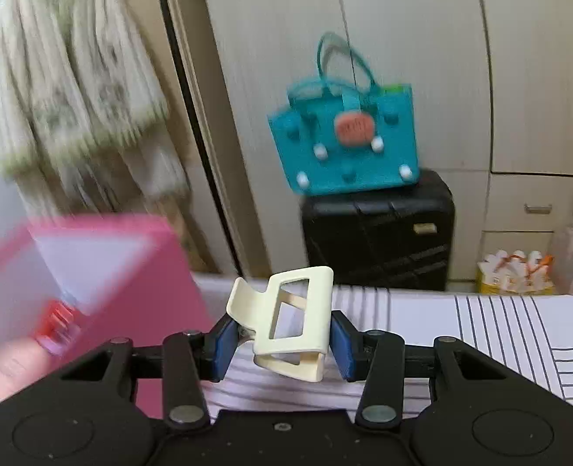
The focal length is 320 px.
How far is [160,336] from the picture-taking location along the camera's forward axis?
0.551ft

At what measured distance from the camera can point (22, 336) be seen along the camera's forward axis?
0.234 metres

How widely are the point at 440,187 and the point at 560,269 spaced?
515 mm

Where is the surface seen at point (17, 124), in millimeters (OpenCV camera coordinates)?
(-689, -292, 589)

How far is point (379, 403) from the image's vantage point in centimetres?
6.0

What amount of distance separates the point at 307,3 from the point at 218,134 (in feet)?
1.886

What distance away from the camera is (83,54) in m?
0.720

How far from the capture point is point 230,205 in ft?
3.941

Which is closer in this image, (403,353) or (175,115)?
(403,353)

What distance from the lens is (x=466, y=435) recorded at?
0.147 feet

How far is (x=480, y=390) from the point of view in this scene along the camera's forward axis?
5.7 cm

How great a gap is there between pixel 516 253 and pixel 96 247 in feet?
3.498

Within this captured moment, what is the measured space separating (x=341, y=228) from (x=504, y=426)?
26.73 inches

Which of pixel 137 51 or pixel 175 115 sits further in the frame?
pixel 175 115

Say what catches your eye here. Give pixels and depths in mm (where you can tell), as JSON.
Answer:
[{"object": "pink box", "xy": [146, 285], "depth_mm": 160}, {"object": "teal bag", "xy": [347, 145], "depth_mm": 668}, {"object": "black suitcase", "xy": [378, 228], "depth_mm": 695}, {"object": "striped cushion", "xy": [527, 337], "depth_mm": 183}, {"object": "cream hair clip", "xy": [295, 320]}]

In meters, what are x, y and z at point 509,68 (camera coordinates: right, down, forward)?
(0.560, -0.422, 0.598)

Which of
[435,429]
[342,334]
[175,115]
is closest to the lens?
[435,429]

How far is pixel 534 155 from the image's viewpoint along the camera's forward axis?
68.5 cm
